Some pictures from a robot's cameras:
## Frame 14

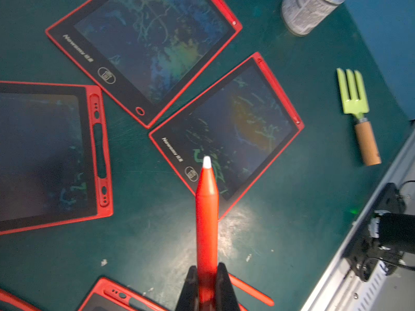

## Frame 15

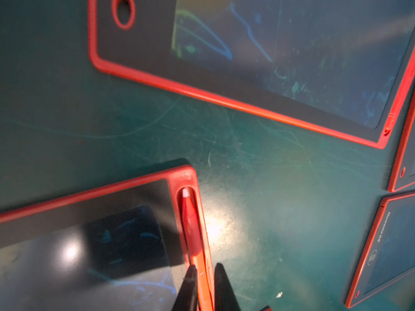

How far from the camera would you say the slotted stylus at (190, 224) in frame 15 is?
about 9.3 cm

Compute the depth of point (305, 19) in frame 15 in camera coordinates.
about 9.7 cm

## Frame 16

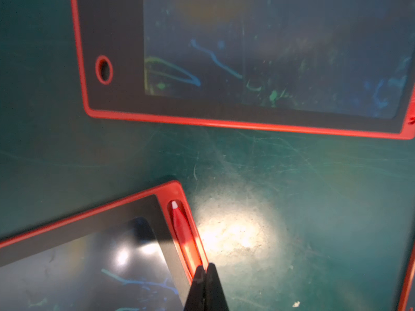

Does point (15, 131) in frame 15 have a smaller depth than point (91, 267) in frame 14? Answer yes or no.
yes

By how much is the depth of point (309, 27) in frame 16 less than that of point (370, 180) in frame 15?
6.2 cm

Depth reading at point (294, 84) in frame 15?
about 10.4 cm

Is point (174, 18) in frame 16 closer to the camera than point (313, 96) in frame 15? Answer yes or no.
yes

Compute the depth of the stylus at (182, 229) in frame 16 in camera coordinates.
about 10.6 cm

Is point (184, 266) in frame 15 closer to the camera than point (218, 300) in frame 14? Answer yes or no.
no

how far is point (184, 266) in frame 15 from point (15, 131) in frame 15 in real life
about 9.7 cm

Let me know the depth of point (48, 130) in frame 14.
about 18.5 cm

